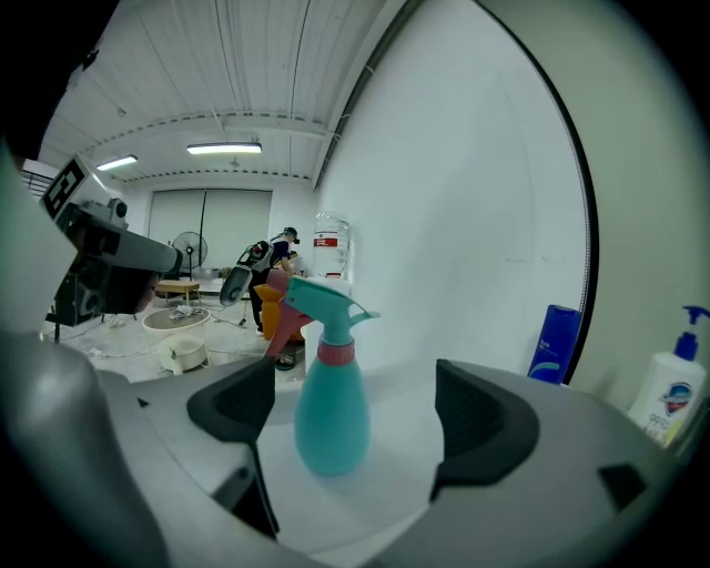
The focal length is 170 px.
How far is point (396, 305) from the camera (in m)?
0.626
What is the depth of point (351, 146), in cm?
134.8
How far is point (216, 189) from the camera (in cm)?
305.5
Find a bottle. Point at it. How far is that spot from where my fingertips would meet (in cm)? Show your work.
Where the fingertips would meet: pixel (346, 358), depth ~ 10.7 cm
Bottle: pixel (331, 237), depth ~ 106.4 cm
Ahead = object depth - fingertip depth = 106.4 - 10.7 = 95.7 cm
Right of the fingertips ~ -16.2 cm
Down from the fingertips ~ -32.4 cm
Straight-line distance = sqrt(ahead**2 + right**2 + down**2) = sqrt(95.7**2 + (-16.2)**2 + (-32.4)**2) = 102.3 cm
